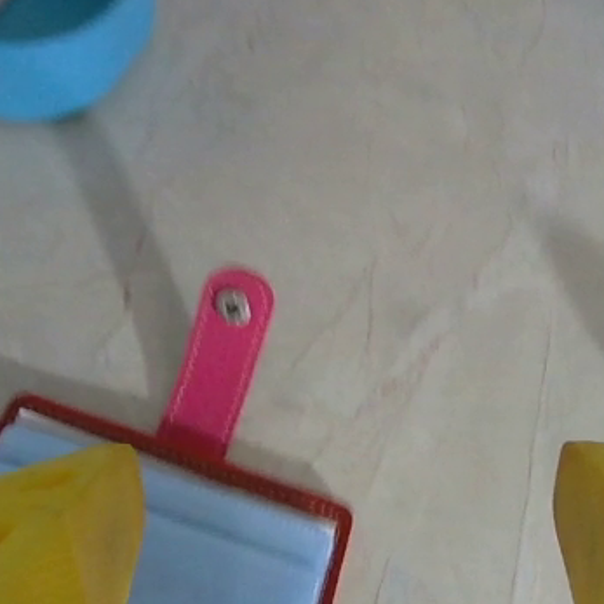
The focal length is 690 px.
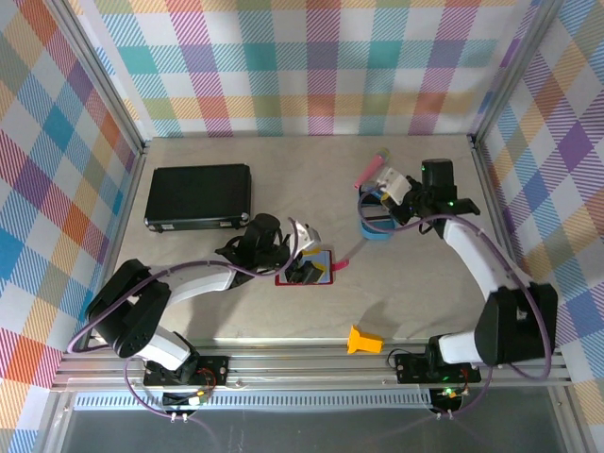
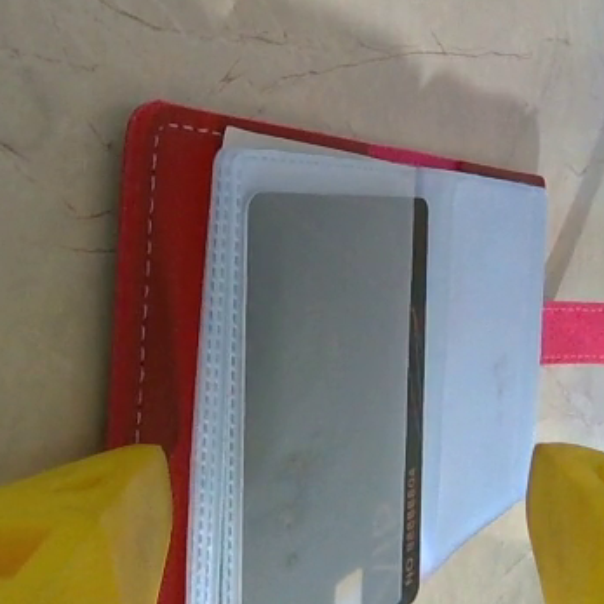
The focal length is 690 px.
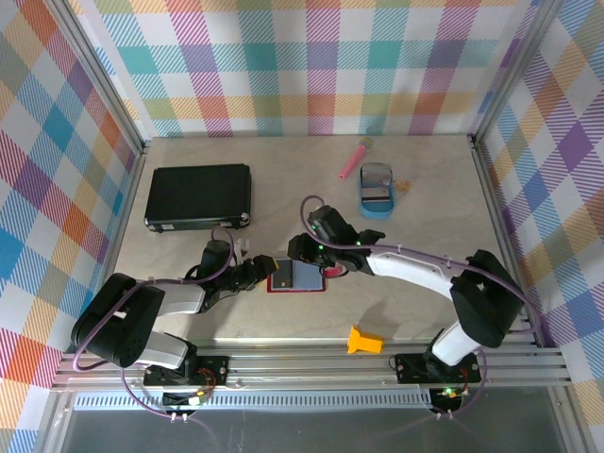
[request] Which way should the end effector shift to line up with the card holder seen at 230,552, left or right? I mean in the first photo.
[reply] left
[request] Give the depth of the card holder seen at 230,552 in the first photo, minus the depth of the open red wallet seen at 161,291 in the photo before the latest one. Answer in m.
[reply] 0.087
